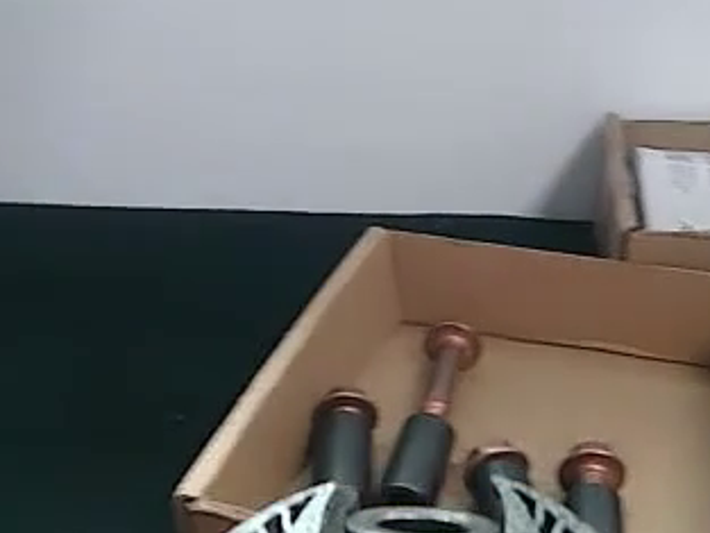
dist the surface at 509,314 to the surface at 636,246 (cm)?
I get 5.5 cm.
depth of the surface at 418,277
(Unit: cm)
The camera is 39.2 cm from the surface at 418,277.
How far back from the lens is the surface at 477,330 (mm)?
Maybe 395 mm.
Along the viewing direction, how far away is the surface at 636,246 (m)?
The camera is 0.363 m from the surface at 636,246.
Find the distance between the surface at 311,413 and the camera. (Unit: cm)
Depth: 32.5 cm.
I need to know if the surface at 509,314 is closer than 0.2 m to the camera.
No
